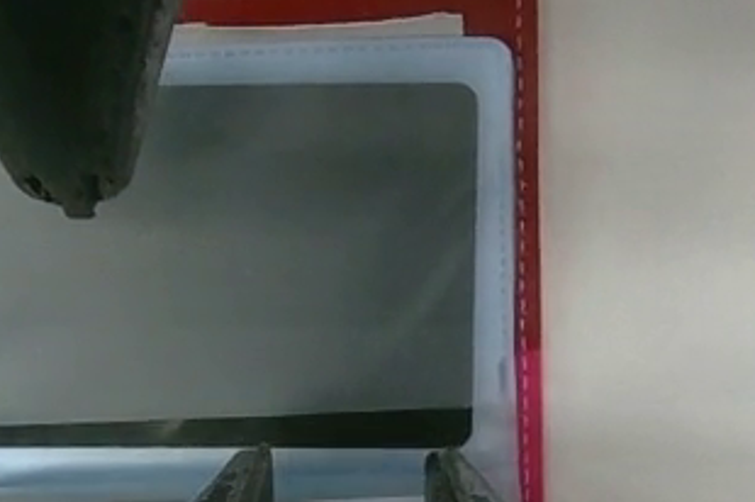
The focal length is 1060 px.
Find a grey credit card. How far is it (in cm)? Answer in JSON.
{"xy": [237, 315], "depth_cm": 15.5}
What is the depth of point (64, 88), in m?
0.10
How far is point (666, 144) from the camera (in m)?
0.16
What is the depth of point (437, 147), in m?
0.15
